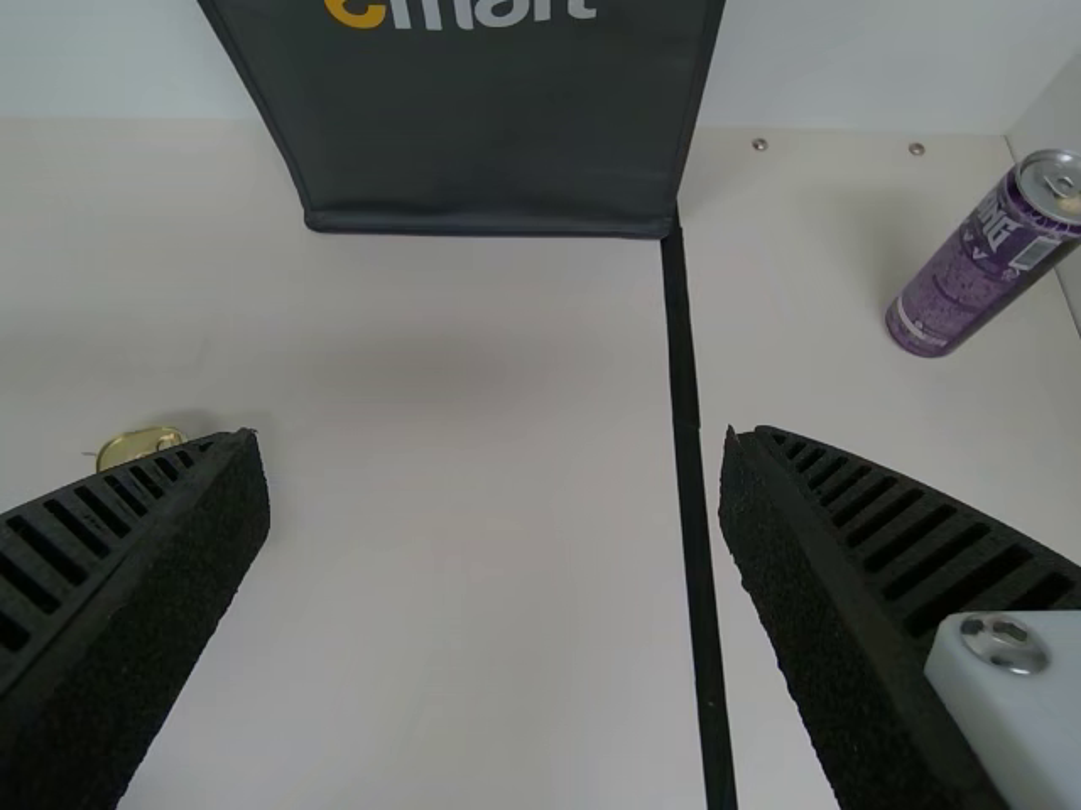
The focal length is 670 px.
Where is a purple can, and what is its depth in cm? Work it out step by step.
Location: (980, 262)
Endpoints: (962, 223), (1028, 289)
Apparent size = √((1028 - 962)² + (289 - 223)²) = 93 px
Real size ≈ 5.7 cm
Depth = focal length · real size / apparent size = 670 · 5.7 / 93 = 41.1 cm
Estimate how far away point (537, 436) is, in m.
0.468
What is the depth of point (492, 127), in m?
0.452
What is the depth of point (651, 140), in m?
0.460
